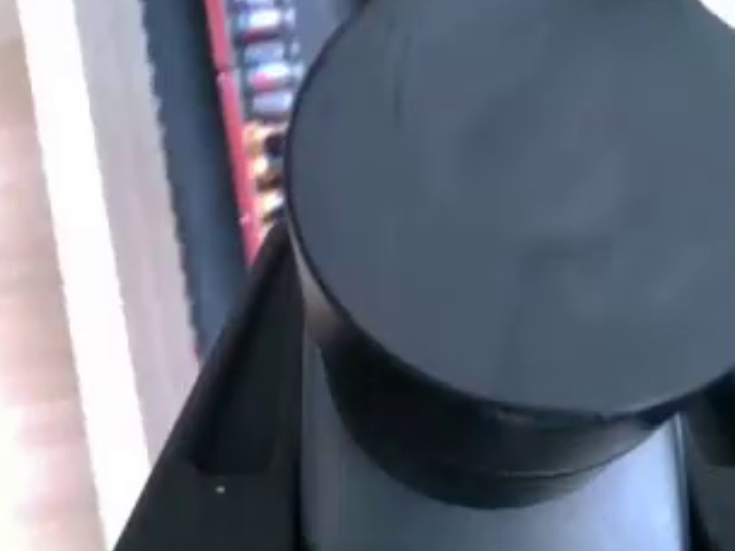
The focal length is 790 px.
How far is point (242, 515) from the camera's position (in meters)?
0.08

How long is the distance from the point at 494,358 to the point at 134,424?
1.185 ft

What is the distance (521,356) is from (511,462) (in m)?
0.01

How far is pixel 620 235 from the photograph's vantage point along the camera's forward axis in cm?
5.3

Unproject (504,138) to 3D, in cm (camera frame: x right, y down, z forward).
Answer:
(0.9, -0.9, 5.4)

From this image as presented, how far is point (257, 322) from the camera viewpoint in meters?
0.10

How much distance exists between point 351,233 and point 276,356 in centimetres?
4.3

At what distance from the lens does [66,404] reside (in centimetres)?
52.7

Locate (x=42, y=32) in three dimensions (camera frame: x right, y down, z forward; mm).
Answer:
(-151, -113, 365)

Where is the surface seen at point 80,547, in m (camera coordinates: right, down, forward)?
(-0.196, 0.185, 0.540)

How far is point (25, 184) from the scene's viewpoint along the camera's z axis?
0.52 metres

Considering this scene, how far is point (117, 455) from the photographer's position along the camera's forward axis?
0.38 metres

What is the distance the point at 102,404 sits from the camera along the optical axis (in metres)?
0.38

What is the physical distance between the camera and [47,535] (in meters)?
0.54

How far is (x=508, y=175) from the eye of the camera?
5.3 centimetres
